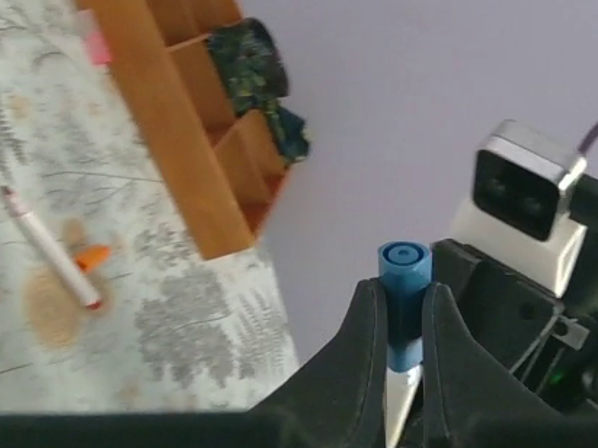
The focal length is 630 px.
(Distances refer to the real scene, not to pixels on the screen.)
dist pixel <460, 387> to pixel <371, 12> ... 31 inches.
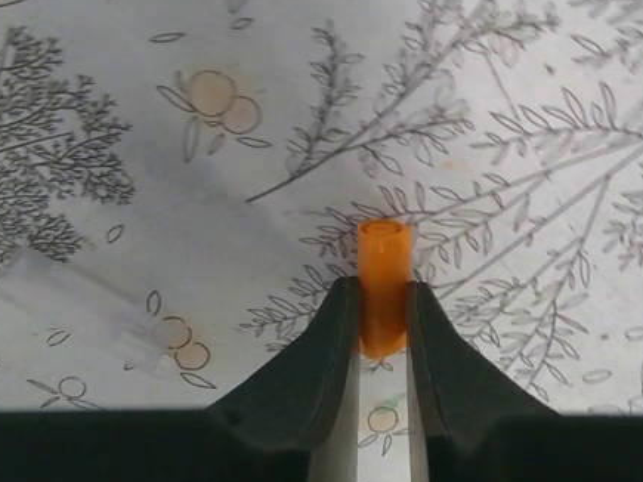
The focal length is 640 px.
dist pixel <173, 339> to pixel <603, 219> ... 4 inches.
